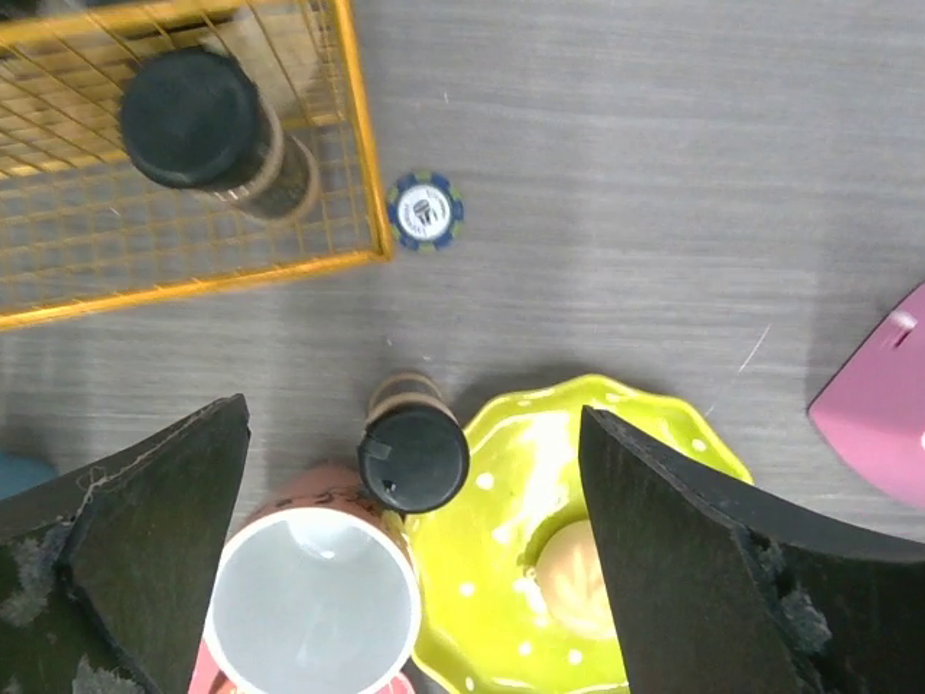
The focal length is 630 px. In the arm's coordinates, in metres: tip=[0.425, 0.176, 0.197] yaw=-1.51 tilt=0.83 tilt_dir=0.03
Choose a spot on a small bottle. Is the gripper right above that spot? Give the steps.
Small bottle: pixel (412, 447)
Spot straight below the gripper: (406, 364)
Gap right in the picture ≈ 0.002 m
Gap up in the picture ≈ -0.023 m
Picture right, in the arm's axes = (cos(yaw), sin(yaw)) = (cos(-1.51), sin(-1.51)) = (0.061, -0.998)
Picture up, in the arm's axes = (-sin(yaw), cos(yaw)) = (0.998, 0.061)
Move = gap right * picture right + gap up * picture up = 0.002 * (0.061, -0.998) + (-0.023) * (0.998, 0.061) = (-0.023, -0.003) m
Target = tip + move = (0.425, 0.176) + (-0.023, -0.003) = (0.402, 0.173) m
Length of the move = sqrt((-0.023)^2 + (-0.003)^2) = 0.023 m
Lined up (within 0.02 m)? 0.023 >= 0.02, so no
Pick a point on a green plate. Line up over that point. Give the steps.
Green plate: pixel (493, 647)
Spot straight below the gripper: (406, 364)
Gap right in the picture ≈ 0.048 m
Gap up in the picture ≈ -0.154 m
Picture right, in the arm's axes = (cos(yaw), sin(yaw)) = (cos(-1.51), sin(-1.51)) = (0.061, -0.998)
Picture up, in the arm's axes = (-sin(yaw), cos(yaw)) = (0.998, 0.061)
Move = gap right * picture right + gap up * picture up = 0.048 * (0.061, -0.998) + (-0.154) * (0.998, 0.061) = (-0.151, -0.057) m
Target = tip + move = (0.425, 0.176) + (-0.151, -0.057) = (0.274, 0.119) m
Length of the move = sqrt((-0.151)^2 + (-0.057)^2) = 0.161 m
Lined up before moving (within 0.02 m)? 0.161 >= 0.02, so no
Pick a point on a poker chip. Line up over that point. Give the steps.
Poker chip: pixel (425, 198)
Spot straight below the gripper: (406, 364)
Gap right in the picture ≈ 0.009 m
Gap up in the picture ≈ 0.086 m
Picture right, in the arm's axes = (cos(yaw), sin(yaw)) = (cos(-1.51), sin(-1.51)) = (0.061, -0.998)
Picture up, in the arm's axes = (-sin(yaw), cos(yaw)) = (0.998, 0.061)
Move = gap right * picture right + gap up * picture up = 0.009 * (0.061, -0.998) + 0.086 * (0.998, 0.061) = (0.086, -0.004) m
Target = tip + move = (0.425, 0.176) + (0.086, -0.004) = (0.511, 0.172) m
Length of the move = sqrt(0.086^2 + (-0.004)^2) = 0.086 m
Lined up before moving (within 0.02 m)? 0.086 >= 0.02, so no
